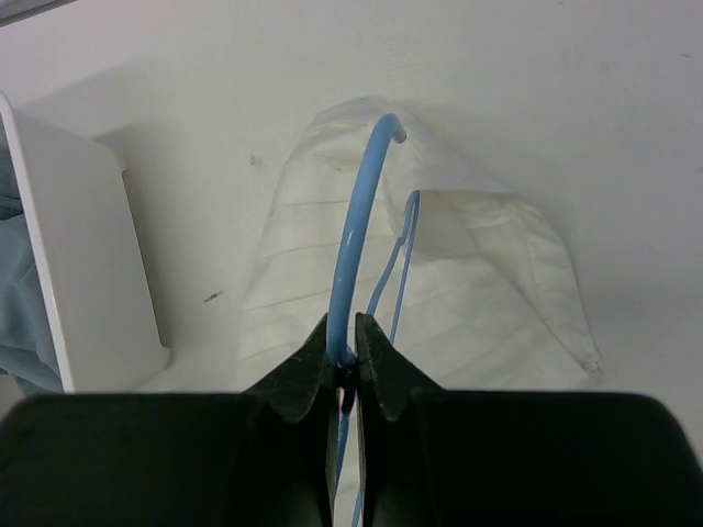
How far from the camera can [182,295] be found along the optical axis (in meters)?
0.54

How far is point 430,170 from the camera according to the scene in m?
0.43

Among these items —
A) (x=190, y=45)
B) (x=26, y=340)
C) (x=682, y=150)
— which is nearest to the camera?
(x=682, y=150)

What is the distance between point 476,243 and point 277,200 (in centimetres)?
21.2

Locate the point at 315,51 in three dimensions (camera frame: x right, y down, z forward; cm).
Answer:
(-3.8, -23.9, 48.7)

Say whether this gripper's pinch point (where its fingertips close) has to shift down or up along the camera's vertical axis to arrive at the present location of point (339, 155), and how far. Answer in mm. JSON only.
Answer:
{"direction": "up", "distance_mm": 120}

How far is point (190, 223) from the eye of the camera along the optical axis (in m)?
0.54

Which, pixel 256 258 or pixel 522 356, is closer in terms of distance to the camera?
pixel 522 356

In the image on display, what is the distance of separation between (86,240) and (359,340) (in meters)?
0.43

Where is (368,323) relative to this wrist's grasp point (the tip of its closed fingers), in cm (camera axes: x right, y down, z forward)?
(0.9, 0.0, -1.9)

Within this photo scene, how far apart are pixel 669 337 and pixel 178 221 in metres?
0.55

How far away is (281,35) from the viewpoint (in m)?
0.50

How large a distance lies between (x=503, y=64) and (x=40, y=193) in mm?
467

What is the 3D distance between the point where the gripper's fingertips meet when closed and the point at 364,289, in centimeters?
32.9

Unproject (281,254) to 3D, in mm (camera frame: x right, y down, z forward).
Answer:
(-69, -8, 443)

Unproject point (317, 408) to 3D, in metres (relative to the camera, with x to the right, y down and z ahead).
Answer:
(-0.005, 0.026, 0.076)

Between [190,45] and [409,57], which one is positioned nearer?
[409,57]

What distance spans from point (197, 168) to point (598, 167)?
44.5 cm

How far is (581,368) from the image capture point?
16.63 inches

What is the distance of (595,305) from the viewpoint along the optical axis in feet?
1.37

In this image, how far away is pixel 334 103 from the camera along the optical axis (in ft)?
1.58

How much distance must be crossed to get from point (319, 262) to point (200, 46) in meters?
0.32

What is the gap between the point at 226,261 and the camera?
524mm

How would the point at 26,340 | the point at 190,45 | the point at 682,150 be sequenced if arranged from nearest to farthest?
the point at 682,150 < the point at 26,340 < the point at 190,45

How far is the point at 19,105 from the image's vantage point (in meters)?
0.60

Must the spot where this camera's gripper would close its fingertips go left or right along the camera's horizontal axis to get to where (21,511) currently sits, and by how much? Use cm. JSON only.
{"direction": "left", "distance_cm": 1.9}
